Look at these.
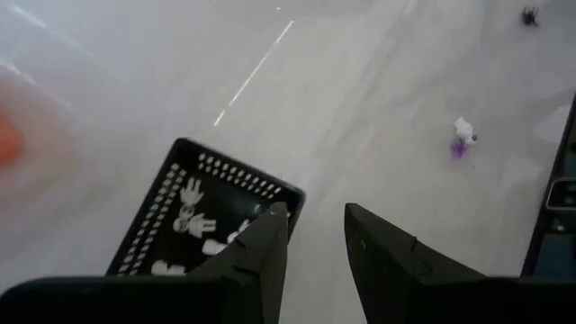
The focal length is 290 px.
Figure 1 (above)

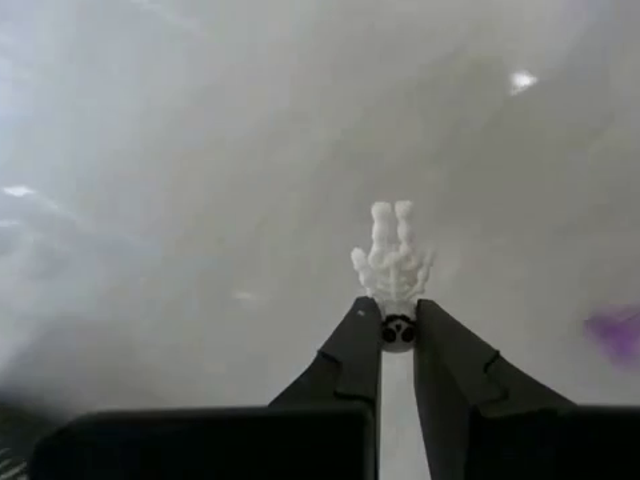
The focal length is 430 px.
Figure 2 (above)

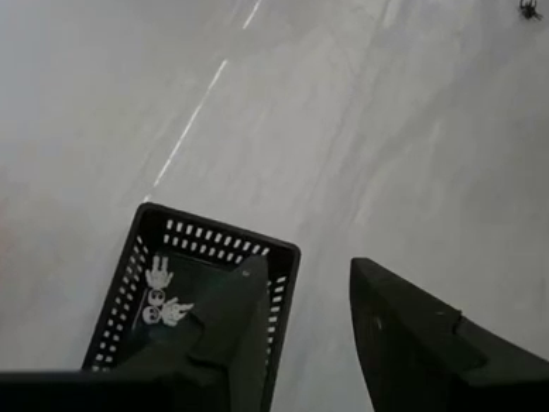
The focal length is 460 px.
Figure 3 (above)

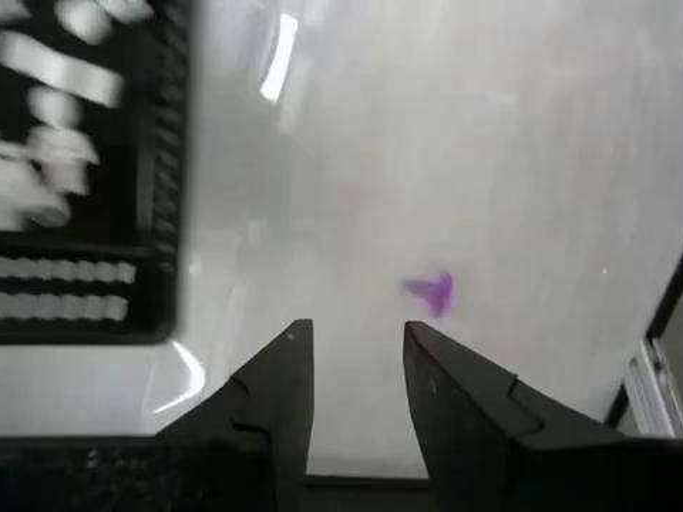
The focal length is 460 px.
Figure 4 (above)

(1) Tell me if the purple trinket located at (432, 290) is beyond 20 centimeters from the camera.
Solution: yes
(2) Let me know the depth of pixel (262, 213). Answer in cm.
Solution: 19.9
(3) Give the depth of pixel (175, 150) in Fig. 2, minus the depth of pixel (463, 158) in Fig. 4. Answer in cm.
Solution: -4.6
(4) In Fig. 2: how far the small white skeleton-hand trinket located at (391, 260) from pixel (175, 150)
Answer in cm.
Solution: 10.3
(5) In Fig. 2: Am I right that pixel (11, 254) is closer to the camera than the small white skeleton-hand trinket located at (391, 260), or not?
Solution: no
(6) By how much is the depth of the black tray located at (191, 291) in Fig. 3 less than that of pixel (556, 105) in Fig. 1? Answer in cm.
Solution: 7.1
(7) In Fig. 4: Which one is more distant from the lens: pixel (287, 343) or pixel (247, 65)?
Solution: pixel (247, 65)
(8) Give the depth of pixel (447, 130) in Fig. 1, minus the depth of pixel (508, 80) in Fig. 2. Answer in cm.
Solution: 21.9
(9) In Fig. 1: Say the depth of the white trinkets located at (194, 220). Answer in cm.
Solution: 25.7
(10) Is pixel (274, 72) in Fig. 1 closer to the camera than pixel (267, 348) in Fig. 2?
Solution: no
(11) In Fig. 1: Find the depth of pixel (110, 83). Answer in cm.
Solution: 26.8
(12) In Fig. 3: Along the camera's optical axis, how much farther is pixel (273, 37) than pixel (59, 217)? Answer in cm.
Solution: 9.9
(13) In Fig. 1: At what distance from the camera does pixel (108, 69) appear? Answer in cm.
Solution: 27.0
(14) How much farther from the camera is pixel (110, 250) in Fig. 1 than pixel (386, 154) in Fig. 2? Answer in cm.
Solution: 9.7
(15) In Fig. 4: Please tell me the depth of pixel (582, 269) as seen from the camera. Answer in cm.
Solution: 26.3
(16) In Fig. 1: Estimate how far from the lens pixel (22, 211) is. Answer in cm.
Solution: 23.7
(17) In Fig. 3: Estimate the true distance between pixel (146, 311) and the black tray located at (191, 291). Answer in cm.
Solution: 3.5
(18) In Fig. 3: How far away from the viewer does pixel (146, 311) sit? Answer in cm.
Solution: 31.5
